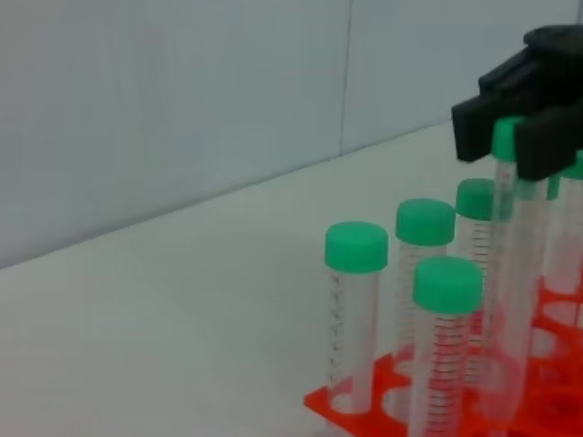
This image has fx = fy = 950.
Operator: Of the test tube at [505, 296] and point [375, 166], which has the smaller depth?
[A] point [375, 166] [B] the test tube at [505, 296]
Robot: B
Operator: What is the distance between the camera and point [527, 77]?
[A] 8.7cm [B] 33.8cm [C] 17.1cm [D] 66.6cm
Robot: B
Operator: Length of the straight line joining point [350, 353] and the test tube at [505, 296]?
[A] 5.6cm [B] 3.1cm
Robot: A
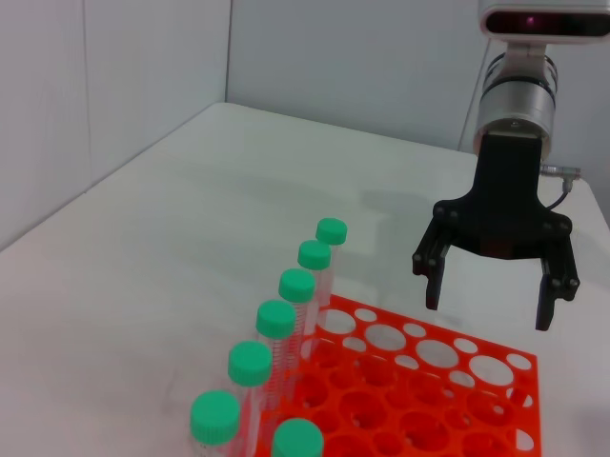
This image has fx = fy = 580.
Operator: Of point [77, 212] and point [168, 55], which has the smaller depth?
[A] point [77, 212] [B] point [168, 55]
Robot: A
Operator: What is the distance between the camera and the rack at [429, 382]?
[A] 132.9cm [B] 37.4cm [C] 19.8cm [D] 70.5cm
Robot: B
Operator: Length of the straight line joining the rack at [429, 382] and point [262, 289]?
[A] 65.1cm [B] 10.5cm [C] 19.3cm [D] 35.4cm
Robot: C
